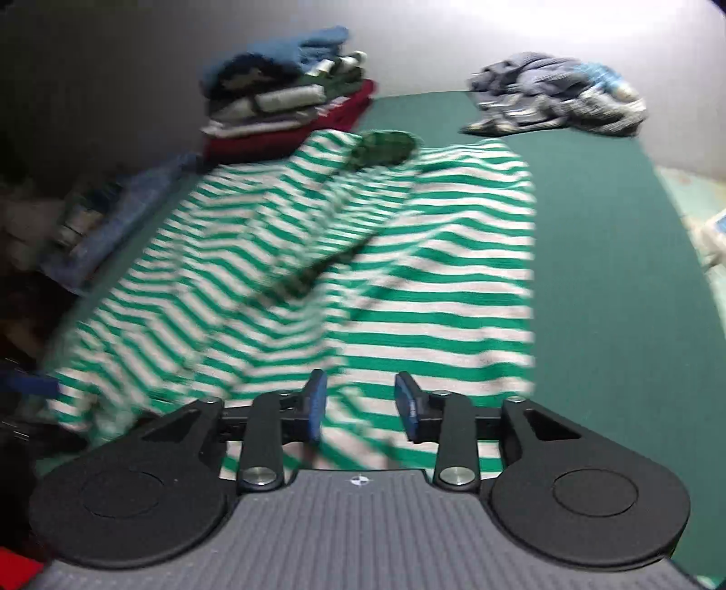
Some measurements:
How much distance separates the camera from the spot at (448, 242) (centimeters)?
Approx. 26.0 cm
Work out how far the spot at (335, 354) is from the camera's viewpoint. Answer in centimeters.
Approx. 21.3 cm
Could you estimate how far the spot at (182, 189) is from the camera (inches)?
Approx. 20.4 in
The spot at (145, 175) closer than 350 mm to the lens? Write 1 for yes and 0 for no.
0
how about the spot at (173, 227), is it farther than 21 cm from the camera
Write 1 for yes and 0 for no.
1
